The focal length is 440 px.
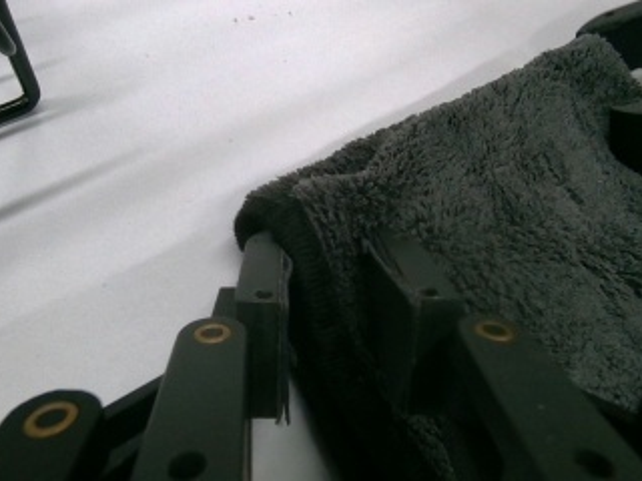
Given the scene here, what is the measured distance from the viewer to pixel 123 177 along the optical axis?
115 millimetres

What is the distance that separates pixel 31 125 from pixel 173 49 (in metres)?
0.050

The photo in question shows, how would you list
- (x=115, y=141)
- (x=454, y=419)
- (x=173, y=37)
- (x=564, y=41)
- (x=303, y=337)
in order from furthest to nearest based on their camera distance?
(x=564, y=41), (x=173, y=37), (x=115, y=141), (x=303, y=337), (x=454, y=419)

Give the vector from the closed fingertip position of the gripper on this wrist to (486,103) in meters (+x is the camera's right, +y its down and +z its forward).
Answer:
(0.045, -0.045, 0.010)

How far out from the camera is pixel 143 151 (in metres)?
0.120

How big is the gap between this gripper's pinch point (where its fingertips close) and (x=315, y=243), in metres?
0.027

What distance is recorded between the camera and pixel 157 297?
104 millimetres

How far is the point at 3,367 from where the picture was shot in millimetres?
89

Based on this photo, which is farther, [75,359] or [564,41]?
[564,41]

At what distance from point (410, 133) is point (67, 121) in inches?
3.70

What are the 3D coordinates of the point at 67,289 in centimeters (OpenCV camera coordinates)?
(-6.1, 1.2, 9.9)

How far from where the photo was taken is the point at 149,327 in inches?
3.98

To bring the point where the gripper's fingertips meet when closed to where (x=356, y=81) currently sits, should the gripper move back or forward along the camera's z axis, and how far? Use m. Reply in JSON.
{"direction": "forward", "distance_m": 0.039}

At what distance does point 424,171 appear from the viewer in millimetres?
106

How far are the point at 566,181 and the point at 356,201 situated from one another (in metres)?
0.061

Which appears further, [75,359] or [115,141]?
[115,141]

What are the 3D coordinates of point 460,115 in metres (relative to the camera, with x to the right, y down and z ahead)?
(0.036, -0.033, 0.118)

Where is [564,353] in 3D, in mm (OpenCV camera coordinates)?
(51, 24, 96)

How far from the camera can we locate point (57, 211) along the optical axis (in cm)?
10.6

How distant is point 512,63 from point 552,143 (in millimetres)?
73

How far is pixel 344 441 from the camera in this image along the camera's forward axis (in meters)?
0.087

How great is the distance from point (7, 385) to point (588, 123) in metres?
0.165

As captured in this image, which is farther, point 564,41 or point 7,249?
point 564,41

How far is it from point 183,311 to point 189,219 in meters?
0.026

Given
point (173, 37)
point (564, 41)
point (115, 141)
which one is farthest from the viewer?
point (564, 41)

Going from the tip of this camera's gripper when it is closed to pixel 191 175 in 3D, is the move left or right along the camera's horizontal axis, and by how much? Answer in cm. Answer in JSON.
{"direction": "left", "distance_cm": 3.6}

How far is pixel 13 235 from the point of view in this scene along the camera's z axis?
0.330 feet
